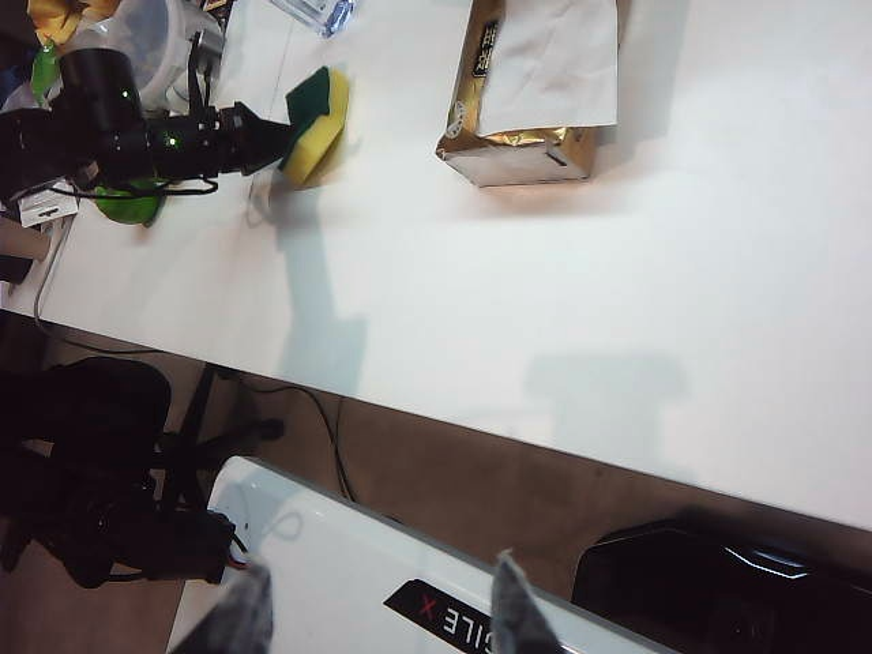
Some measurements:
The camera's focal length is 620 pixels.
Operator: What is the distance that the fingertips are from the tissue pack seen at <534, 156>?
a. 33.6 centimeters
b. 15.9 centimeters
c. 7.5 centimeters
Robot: a
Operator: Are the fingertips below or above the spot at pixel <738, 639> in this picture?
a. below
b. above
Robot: b
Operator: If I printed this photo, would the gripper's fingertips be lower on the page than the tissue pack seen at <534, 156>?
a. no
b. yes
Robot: b
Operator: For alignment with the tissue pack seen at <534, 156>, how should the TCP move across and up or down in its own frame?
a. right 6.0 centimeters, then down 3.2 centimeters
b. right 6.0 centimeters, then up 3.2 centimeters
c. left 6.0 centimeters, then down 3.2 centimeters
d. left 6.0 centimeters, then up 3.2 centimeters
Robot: a
